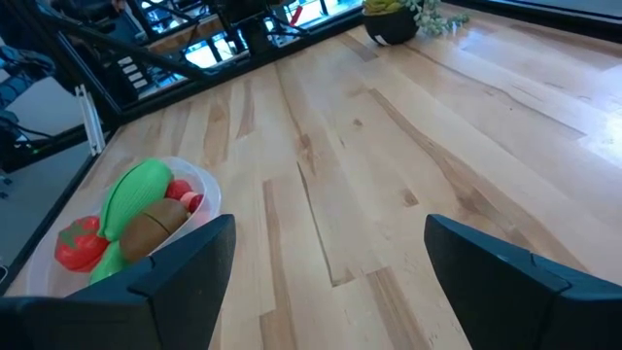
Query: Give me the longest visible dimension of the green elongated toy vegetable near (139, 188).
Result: 83 mm
